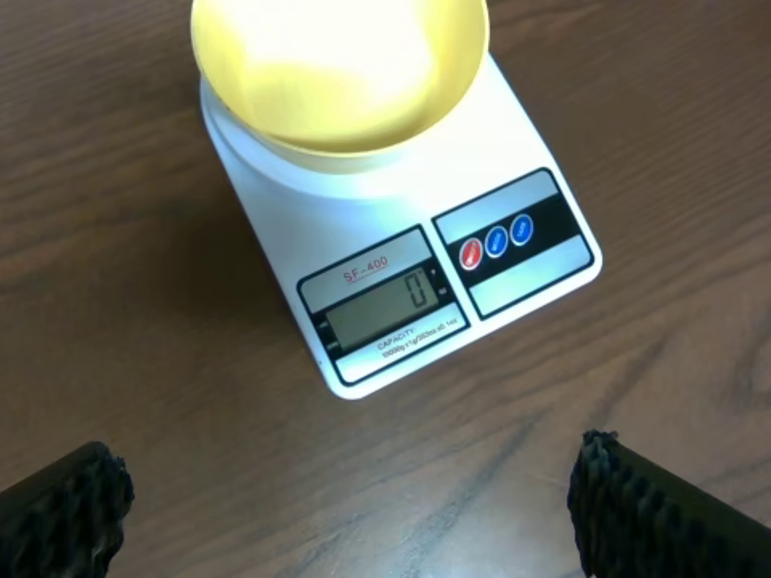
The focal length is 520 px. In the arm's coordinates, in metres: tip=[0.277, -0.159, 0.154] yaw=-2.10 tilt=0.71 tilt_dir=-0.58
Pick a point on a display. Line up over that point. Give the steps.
Display: at (381, 305)
Spot straight below the gripper: (336, 444)
Gap right in the picture ≈ 0.020 m
Gap up in the picture ≈ 0.064 m
Picture right, in the arm's axes = (cos(yaw), sin(yaw)) = (cos(-2.10), sin(-2.10)) = (-0.505, -0.863)
Picture up, in the arm's axes = (-sin(yaw), cos(yaw)) = (0.863, -0.505)
Move = gap right * picture right + gap up * picture up = 0.020 * (-0.505, -0.863) + 0.064 * (0.863, -0.505) = (0.045, -0.050) m
Goal = tip + move = (0.277, -0.159) + (0.045, -0.050) = (0.322, -0.209) m
Distance to move = sqrt(0.045^2 + (-0.050)^2) = 0.067 m
Lined up before the move (within 0.02 m)? 0.067 >= 0.02, so no
